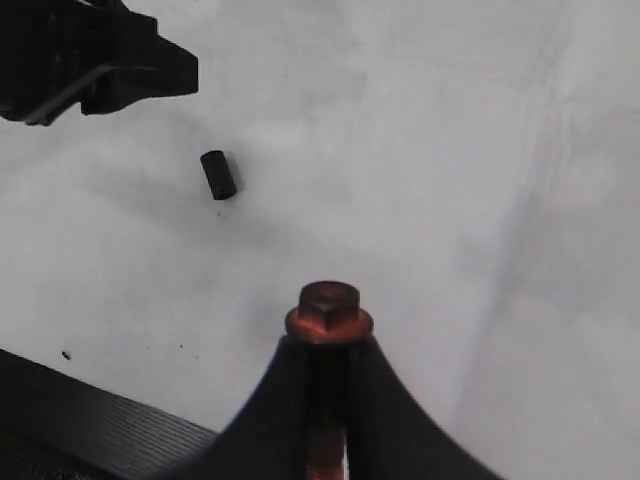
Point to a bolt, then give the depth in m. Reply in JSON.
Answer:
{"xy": [328, 309], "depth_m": 0.098}

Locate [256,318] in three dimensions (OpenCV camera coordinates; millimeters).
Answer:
(-50, 72, 352)

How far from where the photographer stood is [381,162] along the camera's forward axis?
0.36 metres

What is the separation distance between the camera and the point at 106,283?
1.202 ft

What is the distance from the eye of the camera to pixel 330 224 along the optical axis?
1.166 ft

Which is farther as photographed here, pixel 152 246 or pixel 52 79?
pixel 152 246

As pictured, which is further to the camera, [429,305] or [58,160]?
[58,160]

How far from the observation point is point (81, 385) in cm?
35.4

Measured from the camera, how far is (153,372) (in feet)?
1.16

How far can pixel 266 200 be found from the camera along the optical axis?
1.190 ft

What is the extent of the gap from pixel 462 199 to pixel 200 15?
9.69 inches

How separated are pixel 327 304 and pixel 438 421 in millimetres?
270

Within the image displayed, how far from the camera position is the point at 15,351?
36.6cm

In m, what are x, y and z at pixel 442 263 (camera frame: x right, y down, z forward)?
(0.081, 0.032, 0.343)

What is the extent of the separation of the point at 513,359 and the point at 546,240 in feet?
0.27

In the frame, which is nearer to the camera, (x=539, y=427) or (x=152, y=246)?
(x=539, y=427)

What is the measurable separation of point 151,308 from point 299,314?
28.7cm

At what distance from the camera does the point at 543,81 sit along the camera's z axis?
352mm
